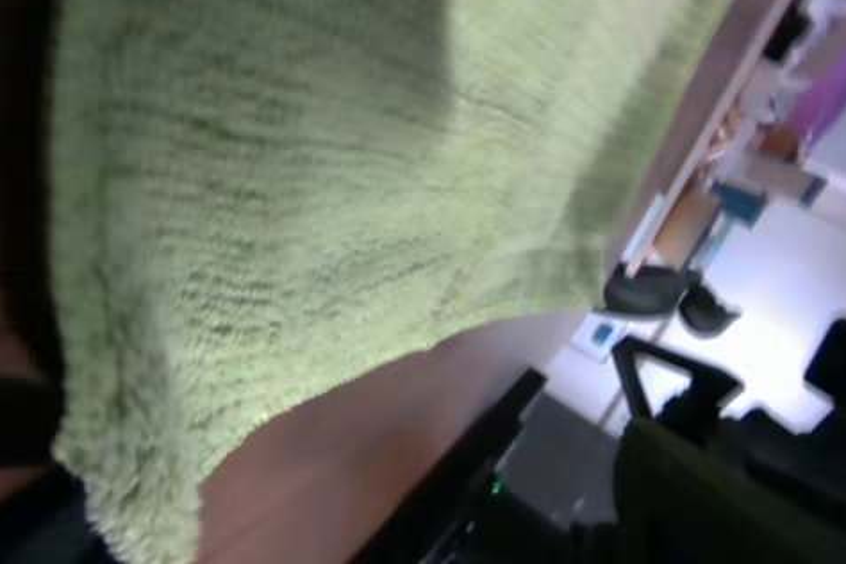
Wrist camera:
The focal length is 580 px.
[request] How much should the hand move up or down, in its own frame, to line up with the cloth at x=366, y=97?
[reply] Up 5.1 centimetres
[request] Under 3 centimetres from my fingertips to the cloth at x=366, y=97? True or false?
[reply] False
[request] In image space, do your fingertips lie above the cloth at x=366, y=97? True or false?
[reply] False
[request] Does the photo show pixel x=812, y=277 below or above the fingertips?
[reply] Above
